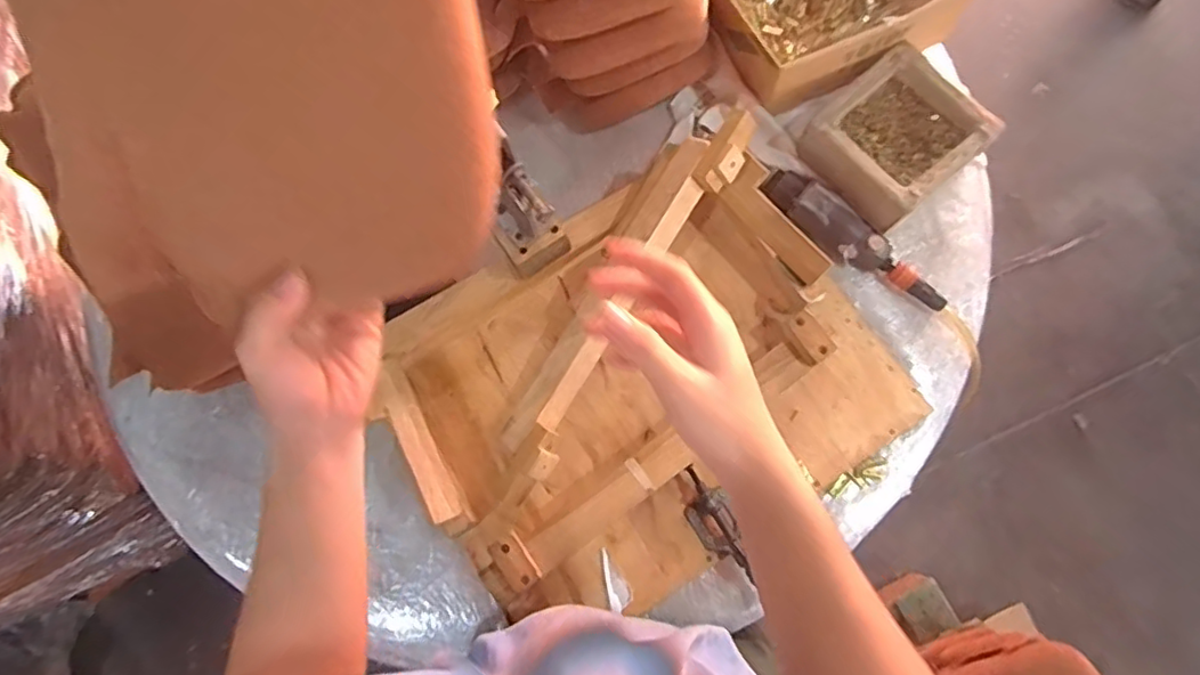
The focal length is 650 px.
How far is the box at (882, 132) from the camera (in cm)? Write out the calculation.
Endpoints: (837, 192), (957, 84)
Actual size: about 19.7 cm
Size in pixels = sqrt((957 - 837)^2 + (192 - 84)^2) = 161 px
Depth = focal length * actual size / size in pixels = 650 * 19.7 / 161 = 79.5 cm
